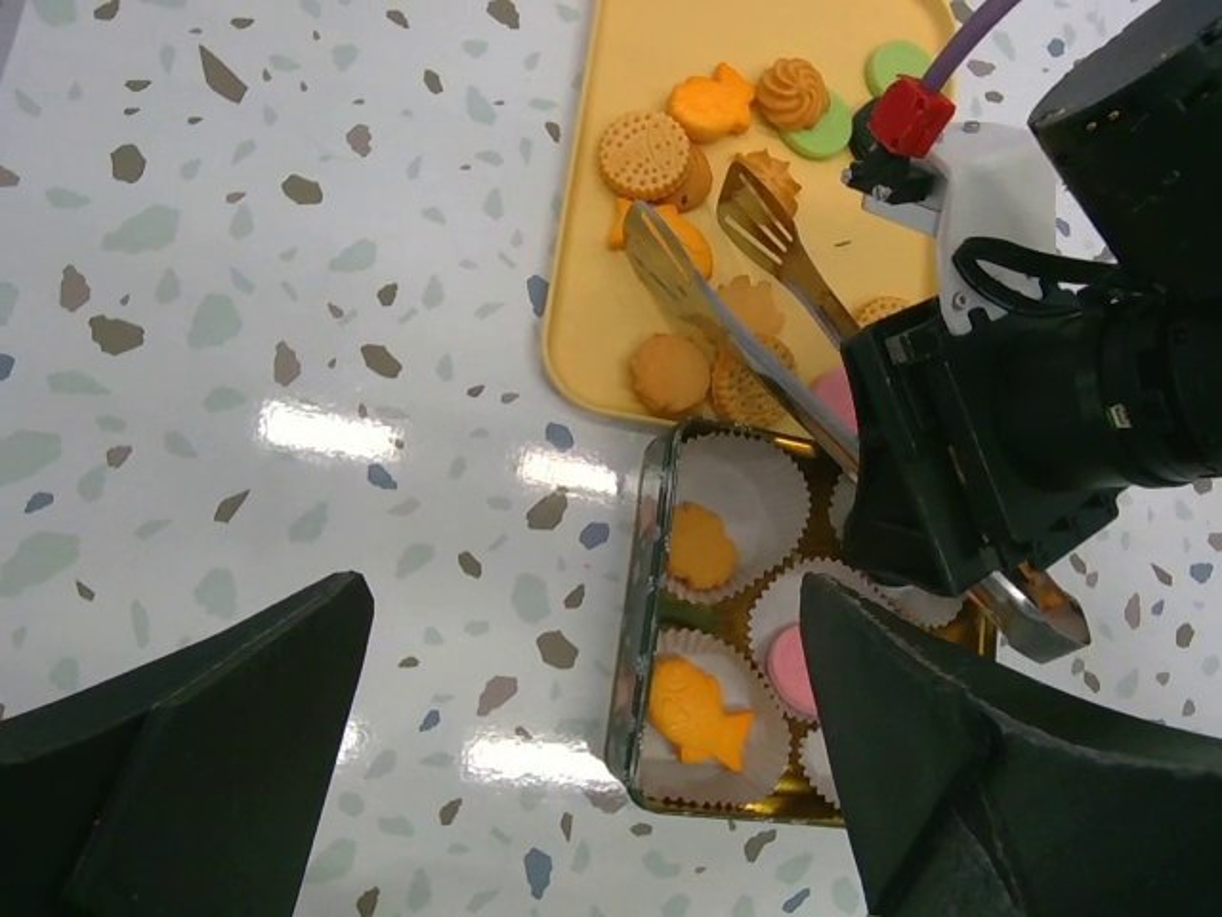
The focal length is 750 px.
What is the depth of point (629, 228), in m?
0.374
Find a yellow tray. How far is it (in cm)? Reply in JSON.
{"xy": [573, 287], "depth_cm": 37.9}
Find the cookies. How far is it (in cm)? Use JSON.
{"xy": [646, 153], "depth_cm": 38.1}
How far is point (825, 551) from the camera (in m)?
0.361
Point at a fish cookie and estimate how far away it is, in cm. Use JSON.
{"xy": [699, 713], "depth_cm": 34.2}
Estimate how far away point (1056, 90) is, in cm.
17.2
